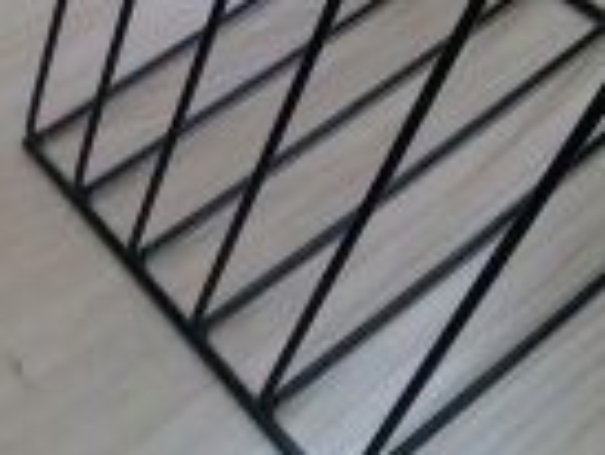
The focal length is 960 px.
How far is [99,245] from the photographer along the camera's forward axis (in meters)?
0.304

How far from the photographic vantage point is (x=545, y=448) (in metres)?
0.274

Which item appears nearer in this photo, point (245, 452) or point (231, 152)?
point (245, 452)

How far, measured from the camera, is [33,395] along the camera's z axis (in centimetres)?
27.7

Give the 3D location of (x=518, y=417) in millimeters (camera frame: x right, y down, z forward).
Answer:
(57, 51, 278)

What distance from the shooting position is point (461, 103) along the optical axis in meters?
0.334

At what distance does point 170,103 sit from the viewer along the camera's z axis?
1.093 ft

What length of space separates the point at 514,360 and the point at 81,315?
0.126m

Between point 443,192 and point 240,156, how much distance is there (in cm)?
6.6

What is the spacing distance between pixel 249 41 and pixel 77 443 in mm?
157

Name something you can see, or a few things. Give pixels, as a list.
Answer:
- wire rack (443, 28)

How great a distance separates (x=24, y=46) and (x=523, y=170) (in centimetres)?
18.3

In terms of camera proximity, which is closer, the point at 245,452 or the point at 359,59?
the point at 245,452

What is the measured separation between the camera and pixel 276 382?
0.875ft

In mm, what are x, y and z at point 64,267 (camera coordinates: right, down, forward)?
(-76, 13, 299)

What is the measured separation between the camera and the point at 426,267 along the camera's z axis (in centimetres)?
30.2

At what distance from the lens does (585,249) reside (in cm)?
30.6
